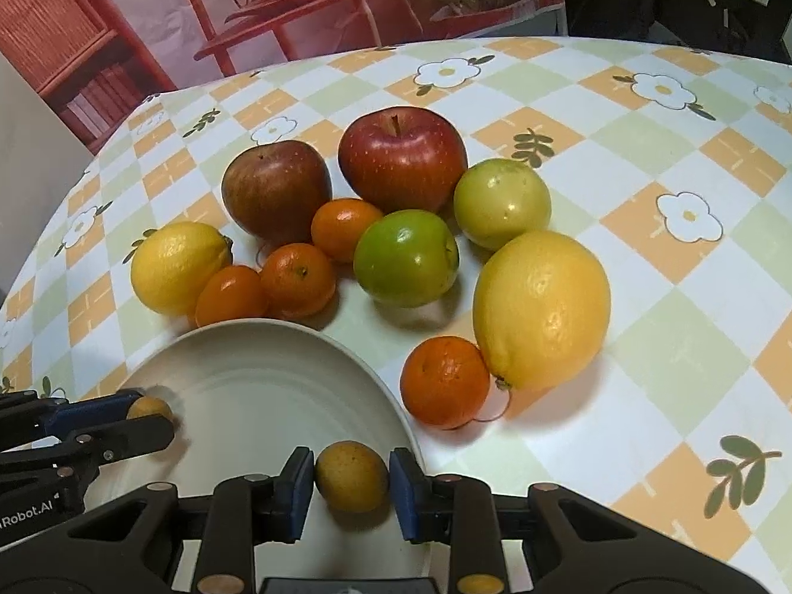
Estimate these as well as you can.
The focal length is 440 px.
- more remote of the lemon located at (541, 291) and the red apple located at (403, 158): the red apple
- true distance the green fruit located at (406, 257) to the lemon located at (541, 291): 2.5 inches
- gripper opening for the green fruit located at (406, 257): 1.9 inches
